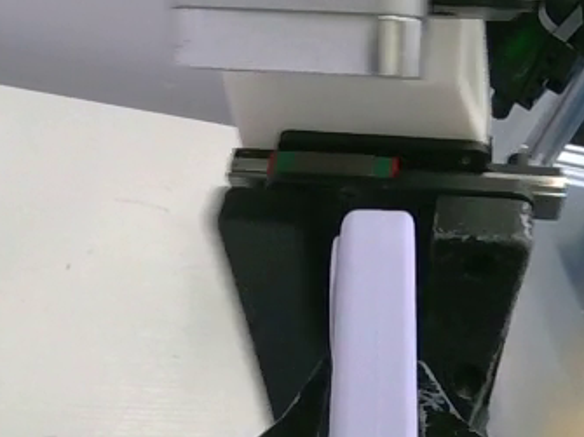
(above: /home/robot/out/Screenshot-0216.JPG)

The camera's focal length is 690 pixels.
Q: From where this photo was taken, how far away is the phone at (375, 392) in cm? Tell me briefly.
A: Somewhere near 8.9 cm.
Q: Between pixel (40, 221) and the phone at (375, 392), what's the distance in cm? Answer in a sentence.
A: It's about 56.9 cm.
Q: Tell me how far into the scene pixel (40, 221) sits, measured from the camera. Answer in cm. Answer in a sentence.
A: Pixel (40, 221) sits about 61.2 cm away.
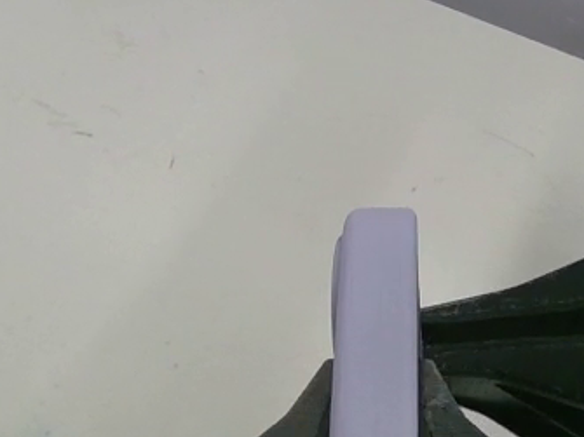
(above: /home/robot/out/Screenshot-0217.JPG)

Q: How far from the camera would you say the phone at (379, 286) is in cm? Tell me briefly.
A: About 10.0 cm from the camera.
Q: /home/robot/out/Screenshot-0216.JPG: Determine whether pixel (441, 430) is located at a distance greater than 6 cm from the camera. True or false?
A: true
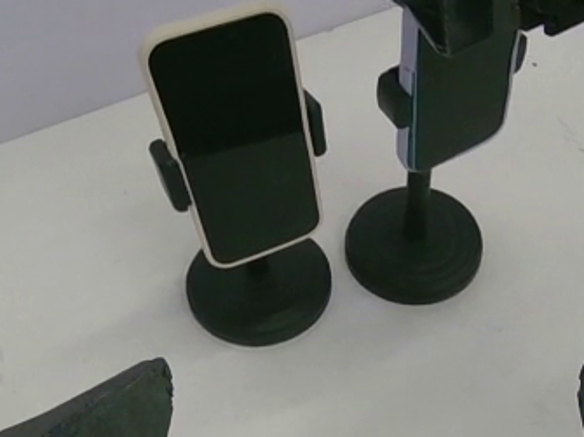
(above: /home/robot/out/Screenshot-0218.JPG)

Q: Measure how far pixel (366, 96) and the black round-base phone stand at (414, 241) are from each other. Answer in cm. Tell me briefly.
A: About 20.6 cm, straight-line.
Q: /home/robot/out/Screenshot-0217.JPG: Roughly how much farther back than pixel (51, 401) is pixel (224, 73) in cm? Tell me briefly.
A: Close to 14.4 cm.
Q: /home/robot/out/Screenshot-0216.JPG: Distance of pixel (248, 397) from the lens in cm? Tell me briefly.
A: Close to 53.1 cm.
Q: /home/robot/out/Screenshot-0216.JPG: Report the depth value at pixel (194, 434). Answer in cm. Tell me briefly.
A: Estimated at 49.9 cm.
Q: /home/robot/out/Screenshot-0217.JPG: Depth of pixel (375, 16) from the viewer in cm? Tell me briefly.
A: Estimated at 56.9 cm.
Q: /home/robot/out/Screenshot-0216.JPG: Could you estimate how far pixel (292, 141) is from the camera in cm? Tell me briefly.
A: Somewhere near 17.2 cm.
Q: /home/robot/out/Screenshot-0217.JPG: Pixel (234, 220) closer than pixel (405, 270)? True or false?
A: false
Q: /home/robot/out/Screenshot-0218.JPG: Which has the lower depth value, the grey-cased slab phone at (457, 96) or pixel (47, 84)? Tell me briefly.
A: Looks like the grey-cased slab phone at (457, 96).
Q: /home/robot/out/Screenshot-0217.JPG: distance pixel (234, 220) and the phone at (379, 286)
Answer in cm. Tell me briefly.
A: Close to 35.8 cm.
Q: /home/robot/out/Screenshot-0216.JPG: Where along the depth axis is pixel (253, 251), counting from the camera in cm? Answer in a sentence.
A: Its depth is about 16.2 cm.
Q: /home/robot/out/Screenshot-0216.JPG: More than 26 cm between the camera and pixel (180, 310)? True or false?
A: true
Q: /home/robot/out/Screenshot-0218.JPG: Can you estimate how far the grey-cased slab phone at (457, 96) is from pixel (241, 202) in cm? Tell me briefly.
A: Best guess: 13.5 cm.
